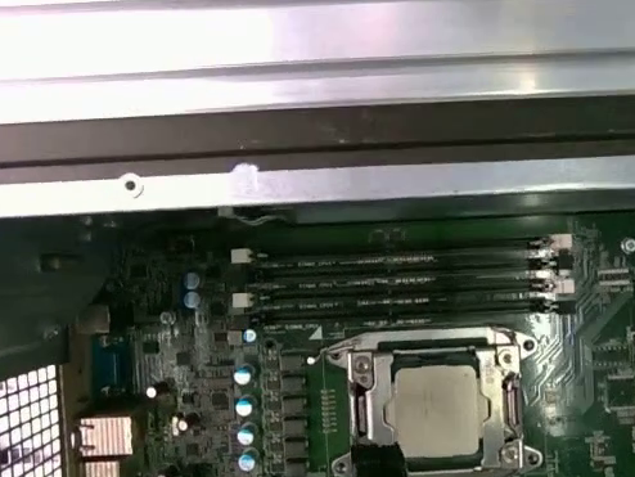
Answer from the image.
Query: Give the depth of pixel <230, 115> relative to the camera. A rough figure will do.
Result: Depth: 0.10 metres.
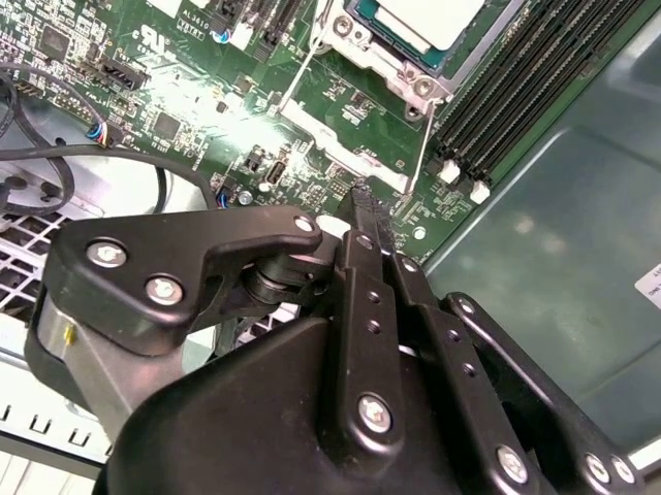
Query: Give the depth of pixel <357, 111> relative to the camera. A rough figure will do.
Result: Depth: 0.20 metres.
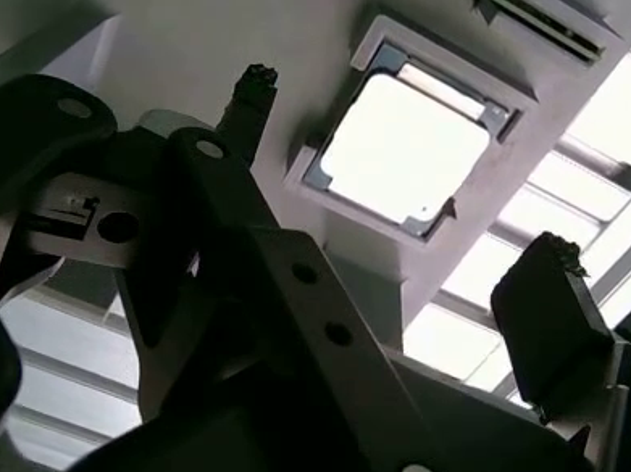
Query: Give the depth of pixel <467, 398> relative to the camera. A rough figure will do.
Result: Depth: 0.09 metres.
